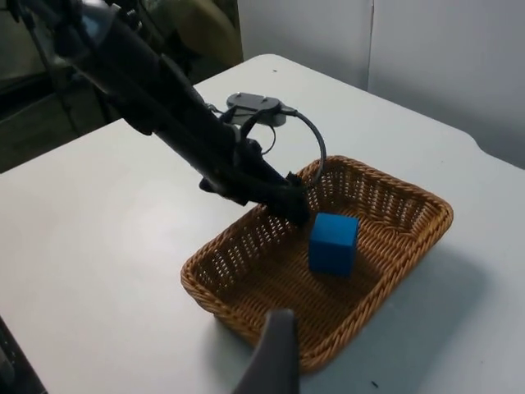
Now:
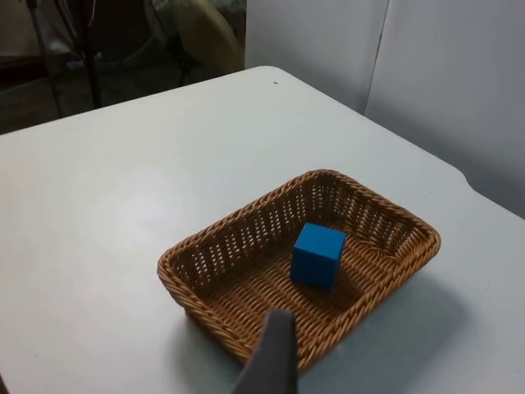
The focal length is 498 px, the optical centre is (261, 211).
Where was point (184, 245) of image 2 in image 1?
[204, 251]
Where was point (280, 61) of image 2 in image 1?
[276, 46]
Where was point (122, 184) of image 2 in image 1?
[138, 197]
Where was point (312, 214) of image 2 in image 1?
[324, 202]
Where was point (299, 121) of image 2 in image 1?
[302, 108]
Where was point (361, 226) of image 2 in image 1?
[373, 207]
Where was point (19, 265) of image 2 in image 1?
[53, 290]
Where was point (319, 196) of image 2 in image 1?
[329, 183]
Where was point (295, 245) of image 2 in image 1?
[310, 237]
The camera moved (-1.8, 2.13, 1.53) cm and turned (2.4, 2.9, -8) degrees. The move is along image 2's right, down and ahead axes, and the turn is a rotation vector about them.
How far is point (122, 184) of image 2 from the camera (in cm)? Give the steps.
In image 1: (138, 197)
Lens distortion: small
Corrected for the turn = (138, 197) rotated by (-2.4, -2.9, 8) degrees = (113, 199)
Disparity in y = 199 - 184 = 15 px
Pixels from centre = 199 - 211 = -12 px
Depth = (focal length × move down - pixels from centre × move ahead) / disparity = (498 × 2.13 - (-12) × 1.53) / 15 = (1060.74 - (-18.36)) / 15 = 1079.1 / 15 = 71.9 cm
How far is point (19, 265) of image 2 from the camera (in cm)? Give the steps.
In image 1: (53, 290)
Lens distortion: small
Corrected for the turn = (53, 290) rotated by (-2.4, -2.9, 8) degrees = (11, 281)
Disparity in y = 281 - 265 = 16 px
Pixels from centre = 281 - 211 = 70 px
Depth = (focal length × move down - pixels from centre × move ahead) / disparity = (498 × 2.13 - 70 × 1.53) / 16 = (1060.74 - 107.1) / 16 = 953.64 / 16 = 59.6 cm
